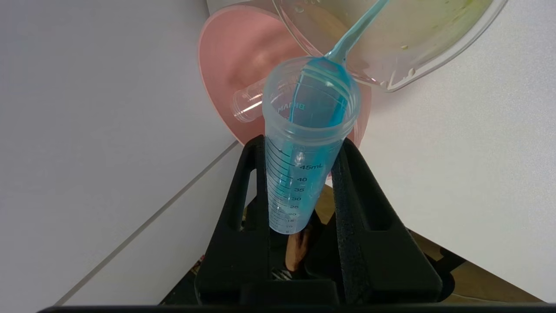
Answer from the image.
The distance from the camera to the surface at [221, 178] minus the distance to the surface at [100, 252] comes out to 15.6 cm.
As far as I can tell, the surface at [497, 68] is 17.6 cm from the camera.
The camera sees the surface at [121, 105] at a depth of 26.1 cm.
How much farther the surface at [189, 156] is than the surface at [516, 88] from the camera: 19.0 cm.
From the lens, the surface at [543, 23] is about 15.1 cm away.
